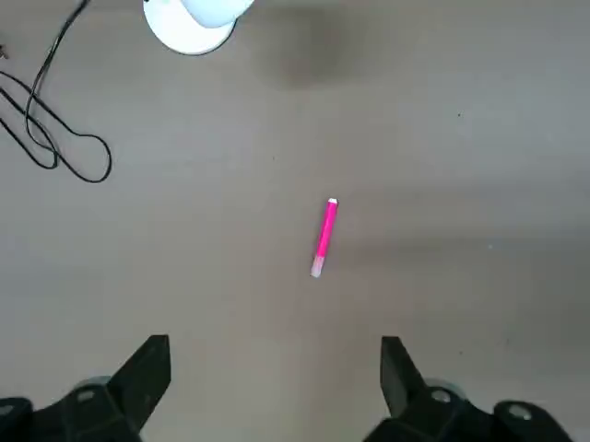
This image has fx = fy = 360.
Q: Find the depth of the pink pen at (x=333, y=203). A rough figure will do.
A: Looks like 0.57 m.
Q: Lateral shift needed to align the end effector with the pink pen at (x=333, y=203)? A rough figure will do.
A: I'd say 0.06 m right.
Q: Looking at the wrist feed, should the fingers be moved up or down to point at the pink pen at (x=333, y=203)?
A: Up in the wrist-cam view.
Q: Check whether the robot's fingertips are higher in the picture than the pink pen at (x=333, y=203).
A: No.
